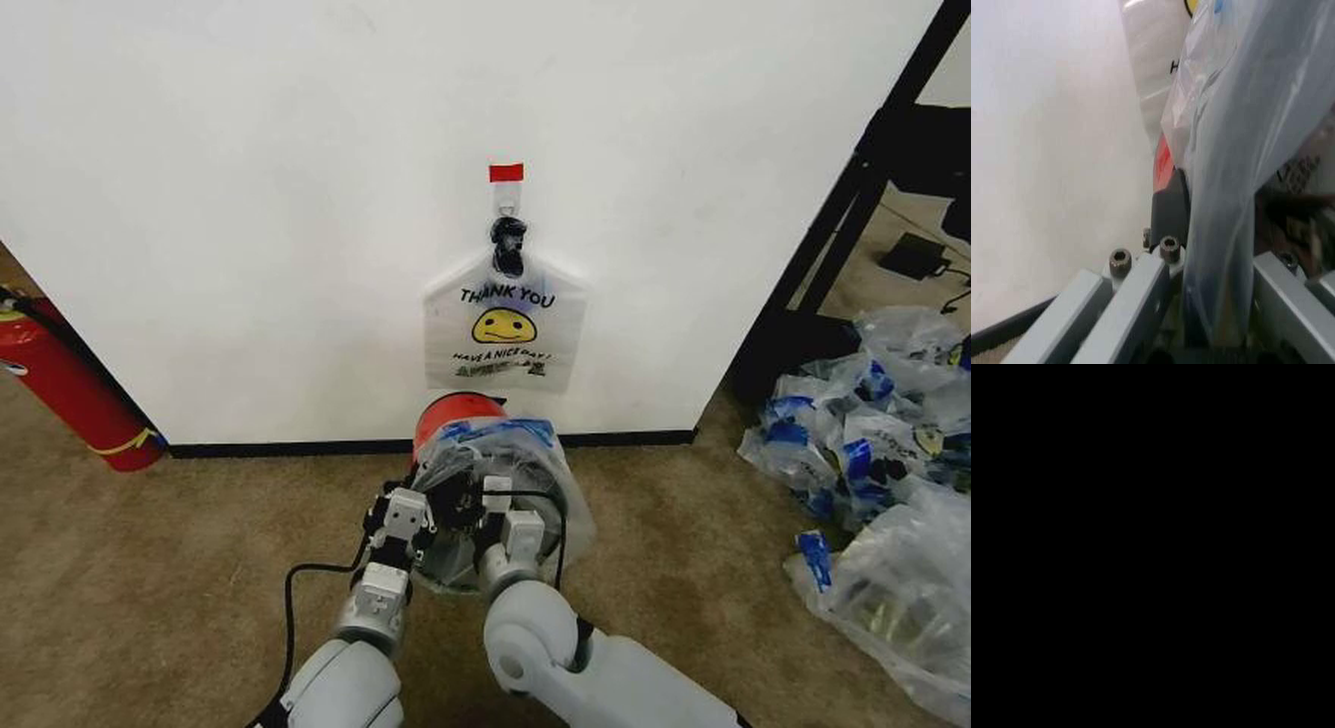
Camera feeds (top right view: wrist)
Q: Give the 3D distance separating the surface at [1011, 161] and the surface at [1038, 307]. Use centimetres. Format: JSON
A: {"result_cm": 29.4}
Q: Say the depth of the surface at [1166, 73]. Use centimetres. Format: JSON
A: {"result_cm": 40.3}
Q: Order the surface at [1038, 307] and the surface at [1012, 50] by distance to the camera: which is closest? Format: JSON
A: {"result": "surface at [1012, 50]"}
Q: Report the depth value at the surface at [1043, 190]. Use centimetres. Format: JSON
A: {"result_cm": 46.6}
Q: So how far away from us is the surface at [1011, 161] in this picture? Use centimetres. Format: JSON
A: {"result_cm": 43.3}
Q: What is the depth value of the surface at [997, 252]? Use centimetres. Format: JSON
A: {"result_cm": 50.7}
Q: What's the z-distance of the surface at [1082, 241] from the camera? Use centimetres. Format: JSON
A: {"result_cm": 53.2}
